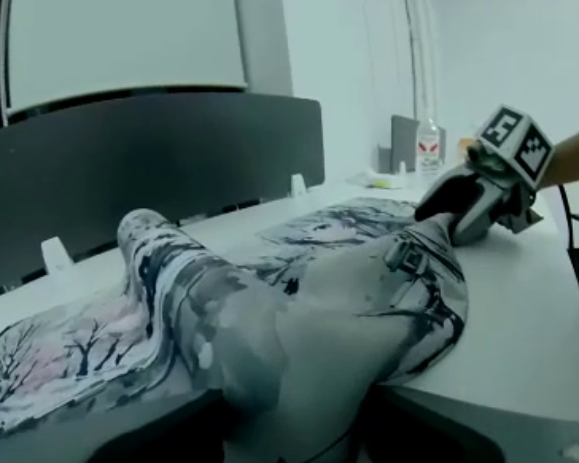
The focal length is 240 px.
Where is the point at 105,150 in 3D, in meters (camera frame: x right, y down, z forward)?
(-0.301, -0.146, 0.343)

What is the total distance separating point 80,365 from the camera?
124mm

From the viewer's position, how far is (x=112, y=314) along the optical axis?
0.181 m

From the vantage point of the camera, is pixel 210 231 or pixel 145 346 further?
pixel 210 231

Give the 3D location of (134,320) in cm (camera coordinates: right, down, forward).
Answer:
(-13.0, 7.0, 17.0)

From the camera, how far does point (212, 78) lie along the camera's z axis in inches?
27.45

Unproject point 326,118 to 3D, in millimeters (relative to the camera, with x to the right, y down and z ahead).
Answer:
(123, -382, 790)

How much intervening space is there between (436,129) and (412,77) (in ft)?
3.331

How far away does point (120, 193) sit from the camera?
1.221ft

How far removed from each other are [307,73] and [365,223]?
0.580 meters

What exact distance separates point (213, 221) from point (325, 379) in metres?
0.438

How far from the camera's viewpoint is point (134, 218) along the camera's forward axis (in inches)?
8.88

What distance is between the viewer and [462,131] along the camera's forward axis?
1.389 m

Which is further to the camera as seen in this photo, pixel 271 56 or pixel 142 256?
pixel 271 56

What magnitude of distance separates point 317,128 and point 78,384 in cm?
69.9

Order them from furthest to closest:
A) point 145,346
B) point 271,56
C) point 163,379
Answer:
point 271,56, point 145,346, point 163,379

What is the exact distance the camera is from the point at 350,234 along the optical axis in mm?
331

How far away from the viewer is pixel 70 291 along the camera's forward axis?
0.235 m

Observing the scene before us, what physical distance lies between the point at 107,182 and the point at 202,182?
6.98 inches

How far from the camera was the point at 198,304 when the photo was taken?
0.361 ft

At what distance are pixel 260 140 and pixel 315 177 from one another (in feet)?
0.687

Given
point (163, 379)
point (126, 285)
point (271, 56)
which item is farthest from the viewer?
point (271, 56)
